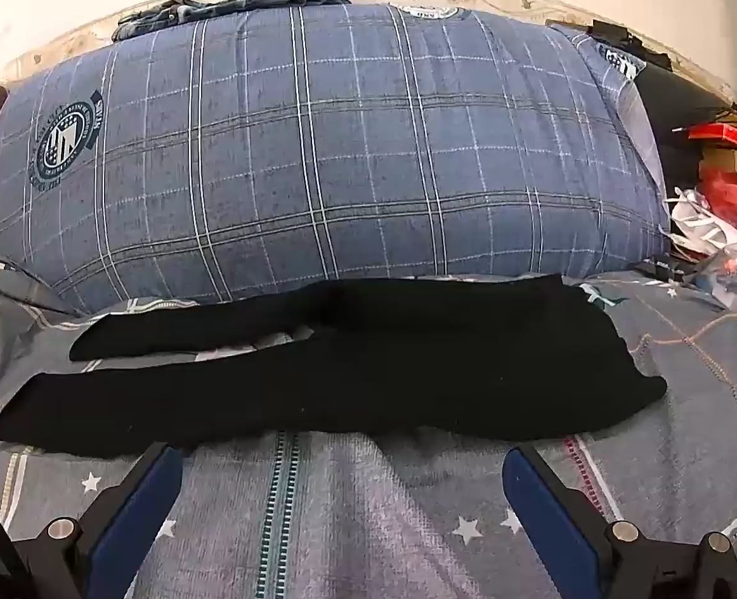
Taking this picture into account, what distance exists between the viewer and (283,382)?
0.937 ft

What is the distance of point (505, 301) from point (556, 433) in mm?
161

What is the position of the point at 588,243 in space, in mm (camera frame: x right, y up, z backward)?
(367, 98, -575)

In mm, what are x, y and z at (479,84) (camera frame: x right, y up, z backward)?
(176, 339, -530)

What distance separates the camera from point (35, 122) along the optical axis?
0.444 meters

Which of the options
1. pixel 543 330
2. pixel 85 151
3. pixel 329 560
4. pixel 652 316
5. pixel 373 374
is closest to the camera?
pixel 329 560

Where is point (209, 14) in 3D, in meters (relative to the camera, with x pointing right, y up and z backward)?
(-0.252, 0.490, -0.490)

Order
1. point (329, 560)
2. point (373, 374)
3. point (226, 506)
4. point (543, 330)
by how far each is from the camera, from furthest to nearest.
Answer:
point (543, 330) → point (373, 374) → point (226, 506) → point (329, 560)

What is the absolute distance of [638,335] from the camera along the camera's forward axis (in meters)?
0.351

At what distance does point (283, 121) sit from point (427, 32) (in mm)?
280

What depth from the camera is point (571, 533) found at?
0.214 feet

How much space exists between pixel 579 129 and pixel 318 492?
0.657 m

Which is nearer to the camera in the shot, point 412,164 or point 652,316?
point 652,316

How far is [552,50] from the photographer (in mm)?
542

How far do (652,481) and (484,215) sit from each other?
42.9cm

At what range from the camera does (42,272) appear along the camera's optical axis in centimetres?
47.0

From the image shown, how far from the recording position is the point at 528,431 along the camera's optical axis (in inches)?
9.36

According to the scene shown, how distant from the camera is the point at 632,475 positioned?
7.90 inches

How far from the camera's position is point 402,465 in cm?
23.7

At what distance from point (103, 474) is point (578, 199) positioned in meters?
0.699

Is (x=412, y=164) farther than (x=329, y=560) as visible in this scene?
Yes

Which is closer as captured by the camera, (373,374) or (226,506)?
(226,506)

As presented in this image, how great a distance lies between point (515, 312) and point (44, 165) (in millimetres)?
718
